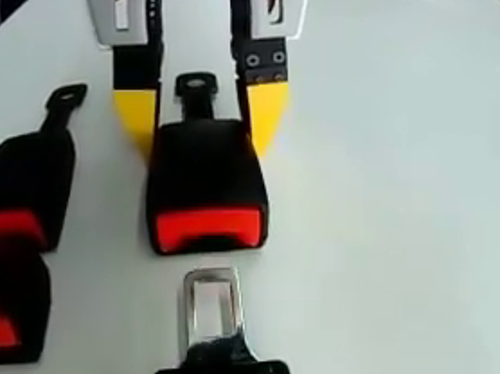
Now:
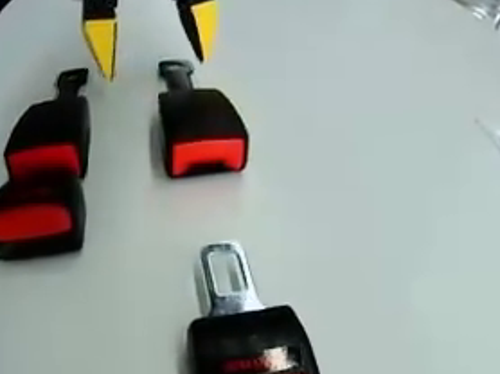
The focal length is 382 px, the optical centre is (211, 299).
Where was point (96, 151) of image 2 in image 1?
[74, 209]
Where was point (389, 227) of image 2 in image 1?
[452, 332]
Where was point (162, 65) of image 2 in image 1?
[181, 80]
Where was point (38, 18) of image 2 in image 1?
[51, 21]
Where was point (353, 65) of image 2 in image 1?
[414, 84]
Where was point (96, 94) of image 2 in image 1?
[90, 121]
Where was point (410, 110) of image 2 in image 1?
[483, 147]
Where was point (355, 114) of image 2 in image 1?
[417, 153]
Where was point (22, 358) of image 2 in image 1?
out of view
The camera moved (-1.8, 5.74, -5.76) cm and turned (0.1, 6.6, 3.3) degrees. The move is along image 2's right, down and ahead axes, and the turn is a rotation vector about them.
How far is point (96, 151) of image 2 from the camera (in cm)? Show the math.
Match in image 1: (74, 209)
Lens distortion: too large to triangulate
Depth by eye ≈ 24.2 cm
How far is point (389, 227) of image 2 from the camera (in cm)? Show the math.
Match in image 1: (452, 332)
Lens distortion: too large to triangulate
Depth by eye ≈ 22.8 cm
